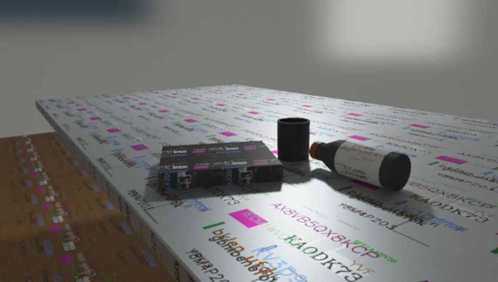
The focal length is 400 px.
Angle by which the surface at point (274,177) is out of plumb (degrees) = 0
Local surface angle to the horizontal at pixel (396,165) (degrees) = 90
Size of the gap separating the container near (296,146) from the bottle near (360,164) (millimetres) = 28
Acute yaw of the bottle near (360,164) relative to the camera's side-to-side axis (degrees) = 53
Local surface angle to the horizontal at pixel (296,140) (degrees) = 90
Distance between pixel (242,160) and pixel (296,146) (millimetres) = 112
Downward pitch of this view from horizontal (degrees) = 14
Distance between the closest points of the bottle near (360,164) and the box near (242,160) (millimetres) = 58
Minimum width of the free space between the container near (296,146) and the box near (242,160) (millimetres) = 20
